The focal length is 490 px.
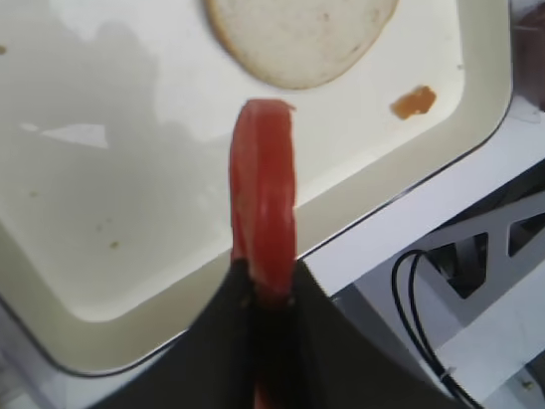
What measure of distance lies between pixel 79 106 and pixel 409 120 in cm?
16.8

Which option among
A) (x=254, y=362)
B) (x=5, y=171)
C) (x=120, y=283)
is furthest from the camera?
(x=120, y=283)

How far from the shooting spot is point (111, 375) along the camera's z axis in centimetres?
21.5

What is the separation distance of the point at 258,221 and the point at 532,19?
21.9 cm

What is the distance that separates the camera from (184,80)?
0.662 feet

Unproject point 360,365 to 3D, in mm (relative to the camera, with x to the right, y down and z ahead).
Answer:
(13, 24, 73)

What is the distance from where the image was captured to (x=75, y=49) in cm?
18.0

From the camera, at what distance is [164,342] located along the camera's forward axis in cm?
22.3

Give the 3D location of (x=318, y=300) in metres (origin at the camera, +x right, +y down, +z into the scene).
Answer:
(0.009, 0.018, 0.095)

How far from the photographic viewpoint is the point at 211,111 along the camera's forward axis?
213mm

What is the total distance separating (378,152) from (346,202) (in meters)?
0.035

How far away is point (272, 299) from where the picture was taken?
100mm

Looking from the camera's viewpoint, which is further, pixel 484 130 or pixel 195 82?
pixel 484 130

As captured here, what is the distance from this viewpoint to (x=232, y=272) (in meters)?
0.109

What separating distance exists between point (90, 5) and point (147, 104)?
0.139 ft

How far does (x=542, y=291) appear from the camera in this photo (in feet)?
1.538

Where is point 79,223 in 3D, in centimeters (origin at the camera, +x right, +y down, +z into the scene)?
(-8.2, 0.8, 20.7)

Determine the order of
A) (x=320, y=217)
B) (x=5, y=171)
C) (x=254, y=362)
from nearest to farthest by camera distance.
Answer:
(x=254, y=362), (x=5, y=171), (x=320, y=217)

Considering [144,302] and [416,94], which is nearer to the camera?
[144,302]

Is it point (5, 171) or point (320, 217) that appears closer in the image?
point (5, 171)

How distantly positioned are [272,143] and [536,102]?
0.227 m

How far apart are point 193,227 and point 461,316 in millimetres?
357

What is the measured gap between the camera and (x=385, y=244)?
29.5 centimetres
